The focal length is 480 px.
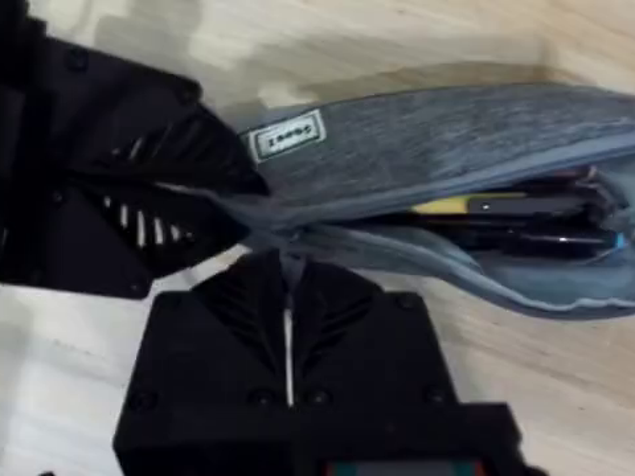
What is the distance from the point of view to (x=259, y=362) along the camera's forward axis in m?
0.14

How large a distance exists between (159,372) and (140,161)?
2.88 inches

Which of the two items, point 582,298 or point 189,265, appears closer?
point 189,265

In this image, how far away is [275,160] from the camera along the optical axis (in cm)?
22.5

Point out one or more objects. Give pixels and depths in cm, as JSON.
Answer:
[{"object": "bag", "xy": [478, 139], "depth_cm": 20.2}]

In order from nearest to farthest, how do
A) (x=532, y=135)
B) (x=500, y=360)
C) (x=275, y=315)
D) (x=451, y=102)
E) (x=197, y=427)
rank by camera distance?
1. (x=197, y=427)
2. (x=275, y=315)
3. (x=532, y=135)
4. (x=451, y=102)
5. (x=500, y=360)

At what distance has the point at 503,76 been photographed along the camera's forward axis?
0.900 feet

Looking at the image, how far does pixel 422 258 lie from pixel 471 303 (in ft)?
0.33

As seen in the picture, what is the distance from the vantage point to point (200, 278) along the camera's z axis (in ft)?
0.98

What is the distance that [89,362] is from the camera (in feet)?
1.03

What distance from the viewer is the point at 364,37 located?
0.27 metres

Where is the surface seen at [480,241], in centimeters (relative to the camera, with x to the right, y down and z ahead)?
(8.5, 0.2, 25.9)

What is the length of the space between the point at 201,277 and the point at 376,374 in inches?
7.46

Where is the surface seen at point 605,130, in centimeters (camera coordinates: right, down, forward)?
(11.1, -4.2, 19.5)

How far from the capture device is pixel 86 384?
31.8 cm

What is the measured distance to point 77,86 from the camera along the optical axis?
145 mm

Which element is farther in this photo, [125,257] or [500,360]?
[500,360]

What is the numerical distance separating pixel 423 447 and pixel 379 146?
14.0cm
